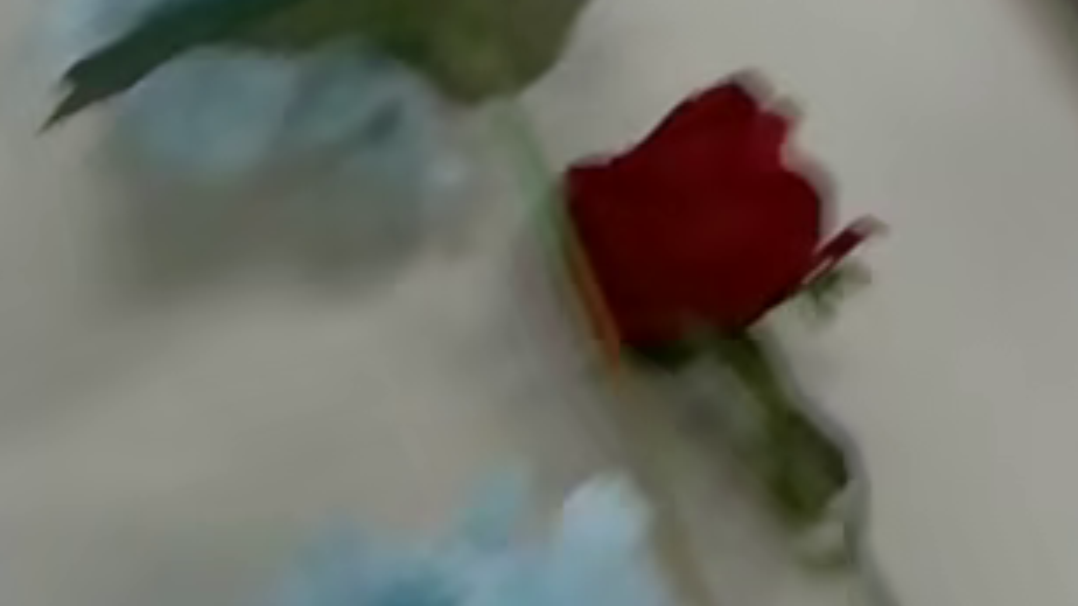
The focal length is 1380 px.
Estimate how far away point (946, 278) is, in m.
0.512
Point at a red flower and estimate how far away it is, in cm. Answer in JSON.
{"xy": [719, 215], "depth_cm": 37.2}
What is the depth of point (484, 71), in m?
0.406
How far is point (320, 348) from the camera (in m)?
0.356
